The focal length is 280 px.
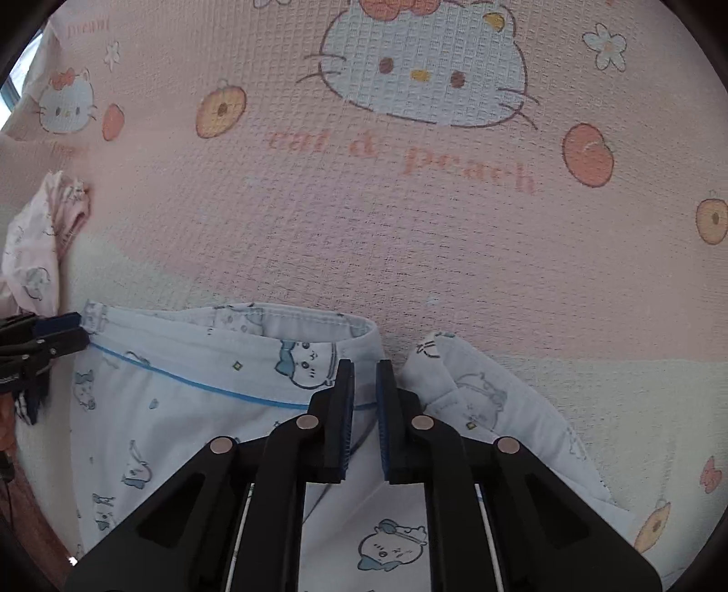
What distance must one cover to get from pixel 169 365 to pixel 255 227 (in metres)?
0.10

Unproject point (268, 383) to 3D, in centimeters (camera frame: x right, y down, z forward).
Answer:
(-4.4, 3.8, 12.3)

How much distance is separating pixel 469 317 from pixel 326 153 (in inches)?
5.53

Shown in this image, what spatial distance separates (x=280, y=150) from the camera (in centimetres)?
17.3

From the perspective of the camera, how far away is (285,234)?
0.16m

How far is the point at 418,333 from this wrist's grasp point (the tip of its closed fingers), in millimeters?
37

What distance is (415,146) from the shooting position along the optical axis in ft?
0.56

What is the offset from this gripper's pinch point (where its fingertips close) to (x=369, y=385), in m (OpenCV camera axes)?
(0.002, -0.001, -0.014)

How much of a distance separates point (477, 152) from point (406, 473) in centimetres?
20.0

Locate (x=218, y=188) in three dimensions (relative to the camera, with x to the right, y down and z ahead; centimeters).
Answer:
(-10.6, -8.3, 17.3)

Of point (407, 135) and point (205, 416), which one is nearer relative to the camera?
point (205, 416)

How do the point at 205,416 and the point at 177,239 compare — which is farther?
the point at 177,239

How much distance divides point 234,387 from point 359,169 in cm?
15.0

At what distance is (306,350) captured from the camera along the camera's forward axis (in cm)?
12.2

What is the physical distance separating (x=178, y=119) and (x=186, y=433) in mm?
285

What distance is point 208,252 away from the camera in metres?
0.16

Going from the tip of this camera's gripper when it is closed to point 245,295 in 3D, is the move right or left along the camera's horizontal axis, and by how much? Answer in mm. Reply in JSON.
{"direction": "left", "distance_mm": 69}

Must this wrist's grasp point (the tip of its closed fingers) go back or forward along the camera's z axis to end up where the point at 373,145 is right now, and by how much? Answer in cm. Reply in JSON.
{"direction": "forward", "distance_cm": 4.3}

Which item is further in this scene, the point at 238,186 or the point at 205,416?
the point at 238,186

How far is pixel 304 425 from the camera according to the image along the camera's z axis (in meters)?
0.07

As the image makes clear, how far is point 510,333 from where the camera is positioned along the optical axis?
0.450ft

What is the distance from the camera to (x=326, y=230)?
0.16 m

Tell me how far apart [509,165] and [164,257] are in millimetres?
260

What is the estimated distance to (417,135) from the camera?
0.17 meters

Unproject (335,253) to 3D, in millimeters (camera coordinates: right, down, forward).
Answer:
(-15, -28, 157)
